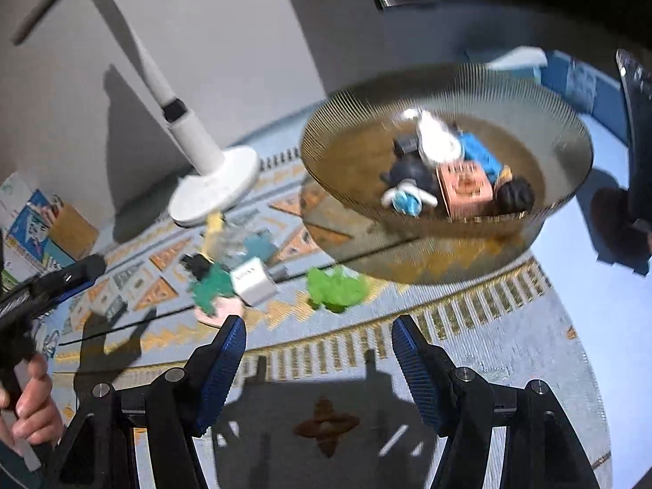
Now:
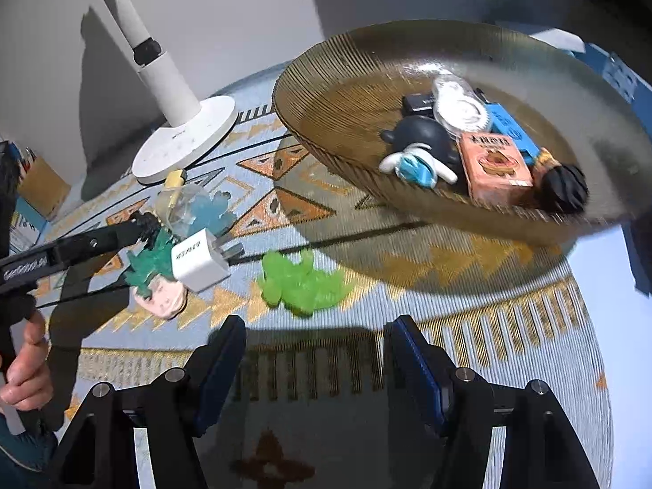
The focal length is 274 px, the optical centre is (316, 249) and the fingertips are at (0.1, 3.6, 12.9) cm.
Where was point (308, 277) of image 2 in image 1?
[341, 284]
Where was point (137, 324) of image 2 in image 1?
[202, 338]
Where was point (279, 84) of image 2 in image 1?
[300, 142]
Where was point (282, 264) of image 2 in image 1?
[321, 277]
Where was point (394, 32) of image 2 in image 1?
[383, 85]
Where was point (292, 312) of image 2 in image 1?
[330, 310]
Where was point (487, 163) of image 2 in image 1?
[459, 187]
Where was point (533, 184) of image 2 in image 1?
[493, 198]
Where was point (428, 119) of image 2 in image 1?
[414, 158]
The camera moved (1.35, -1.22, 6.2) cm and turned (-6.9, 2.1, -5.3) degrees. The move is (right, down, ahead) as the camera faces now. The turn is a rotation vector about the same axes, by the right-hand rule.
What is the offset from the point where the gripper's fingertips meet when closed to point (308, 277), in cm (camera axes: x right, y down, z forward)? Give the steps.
Same point in image 1: (341, 284)
Lens distortion: small
Without the rotation = (341, 284) rotated by (6.9, -2.1, 5.3) degrees = (329, 252)
Shift in y = 252 − 277 = -25 px
Pixels from centre = 252 − 249 = 3 px
Depth = (focal length × move down − pixels from centre × move ahead) / shift = (274 × (-1.22) − 3 × 6.2) / (-25) = (-334.28 − 18.6) / (-25) = -352.88 / (-25) = 14.1 cm
Right of the camera = (x − centre x) × depth / focal length = (308 − 316) × 14.1 / 274 = -0.4 cm
Down from the camera = (y − centre y) × depth / focal length = (277 − 249) × 14.1 / 274 = 1.4 cm
From the fingertips = (right, down, depth) − fingertips = (-0.4, 1.4, 14.1) − (0.1, 3.6, 12.9) = (-0.5, -2.2, 1.2) cm
If I closed now, would that point be between the fingertips? no
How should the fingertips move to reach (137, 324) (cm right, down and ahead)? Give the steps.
Same point in image 1: (202, 338)
Lens distortion: too large to triangulate
Estimated depth ≈ 16.8 cm
Right of the camera ≈ -13.4 cm
Down from the camera ≈ 5.7 cm
From the fingertips = (right, down, depth) − fingertips = (-13.4, 5.7, 16.8) − (0.1, 3.6, 12.9) = (-13.5, 2.1, 3.9) cm
If I closed now, would that point be between the fingertips? no
